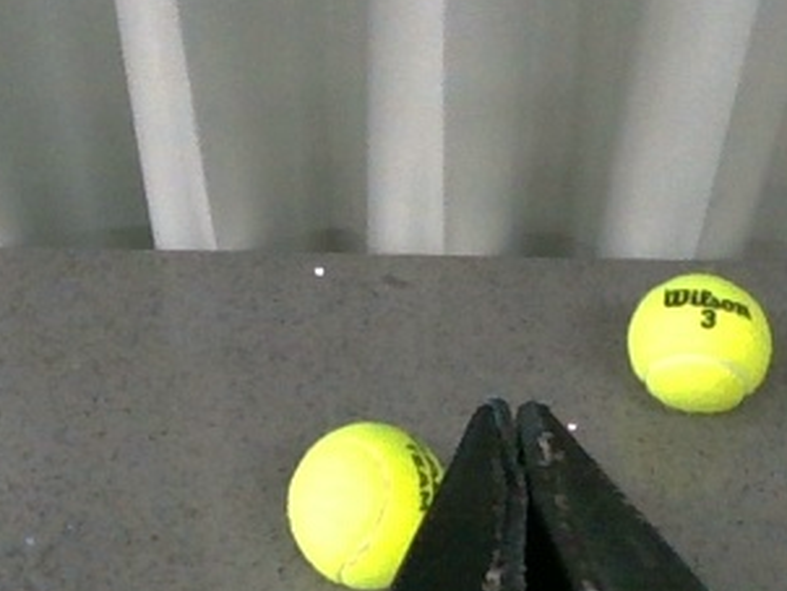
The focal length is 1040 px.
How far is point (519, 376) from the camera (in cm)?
54.9
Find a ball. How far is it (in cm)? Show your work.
Pixel: (366, 482)
Edge pixels: (320, 572), (393, 427)
Size in the image = √((393 − 320)² + (572 − 427)²) = 162 px
Physical size ≈ 6.3 cm
Distance = focal length × physical size / size in the image = 1040 × 6.3 / 162 = 40.4 cm
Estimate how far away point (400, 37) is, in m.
0.544
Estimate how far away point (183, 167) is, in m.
0.587
